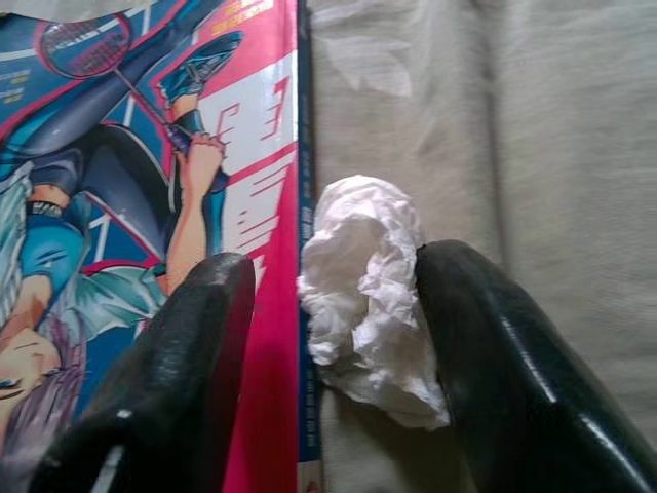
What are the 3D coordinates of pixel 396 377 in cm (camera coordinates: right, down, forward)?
(1.5, 3.0, 9.0)

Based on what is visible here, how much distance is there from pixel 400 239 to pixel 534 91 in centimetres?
8.2

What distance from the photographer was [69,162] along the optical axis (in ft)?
0.478

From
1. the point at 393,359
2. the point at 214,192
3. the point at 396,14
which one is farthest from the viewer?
the point at 396,14

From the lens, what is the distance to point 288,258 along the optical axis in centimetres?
11.2

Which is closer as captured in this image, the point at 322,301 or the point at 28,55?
the point at 322,301

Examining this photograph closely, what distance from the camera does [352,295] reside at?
4.15 inches

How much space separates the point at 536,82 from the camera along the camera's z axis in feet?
0.457

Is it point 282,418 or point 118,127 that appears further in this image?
point 118,127

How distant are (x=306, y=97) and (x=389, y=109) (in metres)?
0.029

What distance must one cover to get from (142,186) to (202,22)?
77mm

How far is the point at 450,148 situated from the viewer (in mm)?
131

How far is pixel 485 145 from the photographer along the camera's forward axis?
0.131 meters

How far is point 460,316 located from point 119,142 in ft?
0.428

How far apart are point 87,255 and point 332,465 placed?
96 millimetres

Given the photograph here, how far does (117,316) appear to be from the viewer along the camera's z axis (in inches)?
4.61

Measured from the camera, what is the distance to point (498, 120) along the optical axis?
0.445 feet

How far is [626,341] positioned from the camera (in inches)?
4.11

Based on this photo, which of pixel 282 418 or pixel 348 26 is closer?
pixel 282 418

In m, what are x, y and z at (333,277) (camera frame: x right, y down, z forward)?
(0.001, 0.009, 0.107)

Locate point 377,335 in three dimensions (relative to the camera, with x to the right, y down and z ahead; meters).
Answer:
(0.011, 0.021, 0.090)

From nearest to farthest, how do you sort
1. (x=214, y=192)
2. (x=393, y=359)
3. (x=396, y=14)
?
(x=393, y=359) < (x=214, y=192) < (x=396, y=14)

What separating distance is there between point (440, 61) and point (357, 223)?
82 mm
